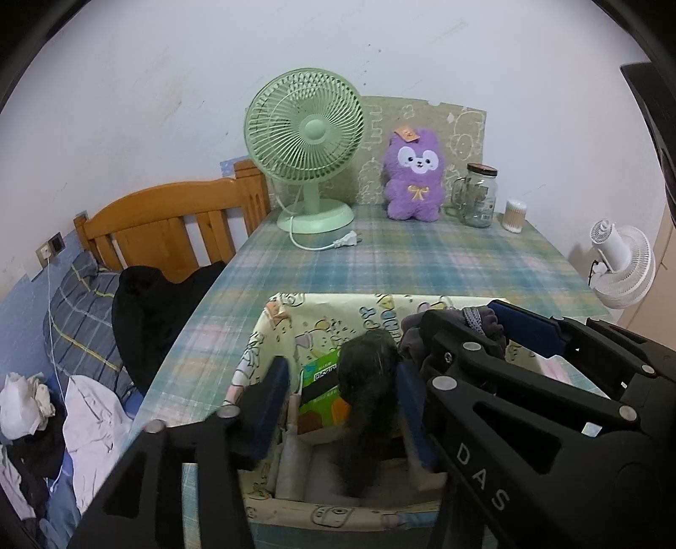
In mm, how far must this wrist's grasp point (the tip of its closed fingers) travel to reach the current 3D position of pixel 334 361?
75

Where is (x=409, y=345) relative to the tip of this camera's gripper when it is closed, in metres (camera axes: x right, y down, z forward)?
(0.037, -0.008, 0.003)

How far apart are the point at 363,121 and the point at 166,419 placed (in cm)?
54.1

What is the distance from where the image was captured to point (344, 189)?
62.8cm

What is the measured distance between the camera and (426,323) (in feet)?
0.43

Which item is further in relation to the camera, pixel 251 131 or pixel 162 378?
pixel 251 131

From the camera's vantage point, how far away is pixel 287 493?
0.449 feet

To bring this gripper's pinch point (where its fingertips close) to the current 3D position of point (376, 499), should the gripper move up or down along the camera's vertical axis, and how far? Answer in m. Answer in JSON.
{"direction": "down", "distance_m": 0.120}

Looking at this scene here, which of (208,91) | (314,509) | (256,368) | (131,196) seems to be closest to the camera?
(314,509)

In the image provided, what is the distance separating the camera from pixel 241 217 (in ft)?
2.23

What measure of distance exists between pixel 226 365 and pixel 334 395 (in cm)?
15.5

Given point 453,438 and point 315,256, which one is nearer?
point 453,438

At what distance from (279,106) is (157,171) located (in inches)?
21.15

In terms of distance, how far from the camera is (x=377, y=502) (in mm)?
150

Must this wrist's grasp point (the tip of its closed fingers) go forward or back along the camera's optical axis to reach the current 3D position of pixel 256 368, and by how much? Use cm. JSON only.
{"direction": "forward", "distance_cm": 2.7}

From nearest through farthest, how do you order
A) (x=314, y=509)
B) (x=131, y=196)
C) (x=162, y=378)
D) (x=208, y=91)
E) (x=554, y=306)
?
1. (x=314, y=509)
2. (x=162, y=378)
3. (x=554, y=306)
4. (x=208, y=91)
5. (x=131, y=196)

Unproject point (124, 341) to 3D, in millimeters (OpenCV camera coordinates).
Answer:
(-605, 128, 534)

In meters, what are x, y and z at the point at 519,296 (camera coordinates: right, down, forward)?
(0.276, 0.002, 0.335)

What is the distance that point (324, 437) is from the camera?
0.17 m

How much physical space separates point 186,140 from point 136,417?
0.69 metres

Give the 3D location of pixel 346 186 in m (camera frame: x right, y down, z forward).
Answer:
(0.014, -0.278, 0.623)

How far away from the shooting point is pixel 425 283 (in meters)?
0.37

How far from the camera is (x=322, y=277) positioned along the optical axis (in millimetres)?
394

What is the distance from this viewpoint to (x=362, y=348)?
0.14 meters

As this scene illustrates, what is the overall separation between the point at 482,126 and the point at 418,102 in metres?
0.17

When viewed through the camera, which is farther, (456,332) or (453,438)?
(456,332)

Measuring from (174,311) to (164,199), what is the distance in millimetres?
348
